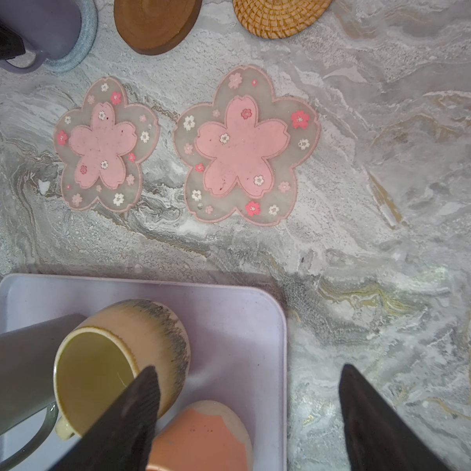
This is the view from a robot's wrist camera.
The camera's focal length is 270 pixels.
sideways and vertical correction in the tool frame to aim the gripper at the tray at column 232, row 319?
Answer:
1.1 centimetres left; 10.8 centimetres down
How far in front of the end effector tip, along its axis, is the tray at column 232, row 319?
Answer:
about 13.8 centimetres
